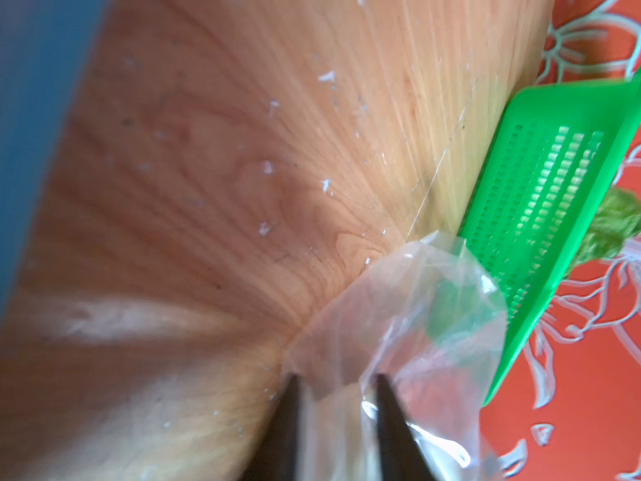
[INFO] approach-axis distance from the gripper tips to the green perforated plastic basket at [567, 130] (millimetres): 191
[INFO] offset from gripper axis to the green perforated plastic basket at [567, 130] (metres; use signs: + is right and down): 0.200, -0.057
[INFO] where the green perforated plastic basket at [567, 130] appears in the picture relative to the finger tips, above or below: above
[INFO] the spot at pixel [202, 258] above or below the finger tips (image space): above
